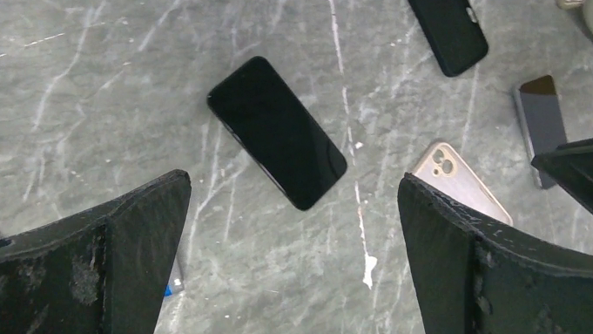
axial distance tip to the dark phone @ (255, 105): 16 centimetres
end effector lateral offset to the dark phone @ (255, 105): 4 centimetres left
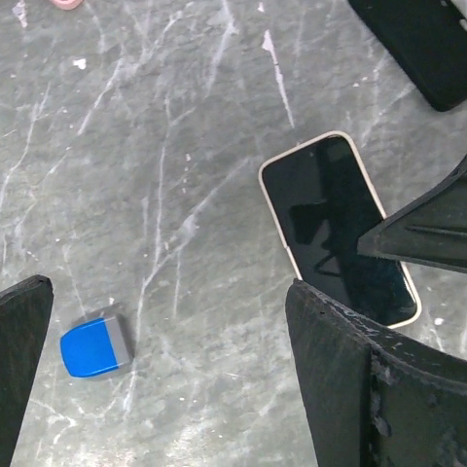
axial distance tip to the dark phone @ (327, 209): 17 centimetres
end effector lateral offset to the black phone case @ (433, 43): 24 centimetres right
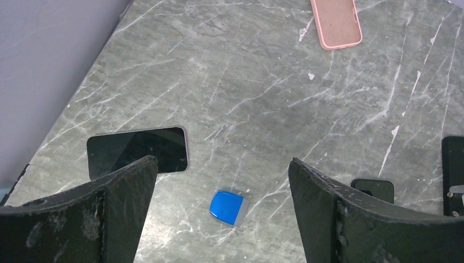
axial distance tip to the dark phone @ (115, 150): 12 centimetres
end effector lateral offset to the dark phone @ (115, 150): 17 centimetres left
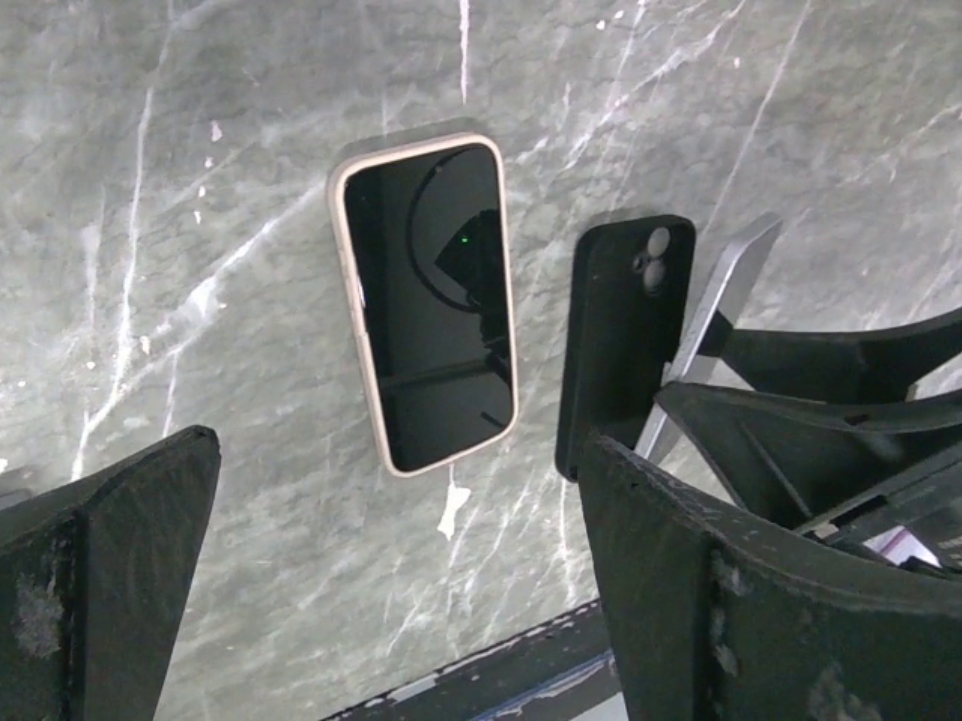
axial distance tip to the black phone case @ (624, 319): 16 centimetres
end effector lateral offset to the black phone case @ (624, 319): 11 centimetres right
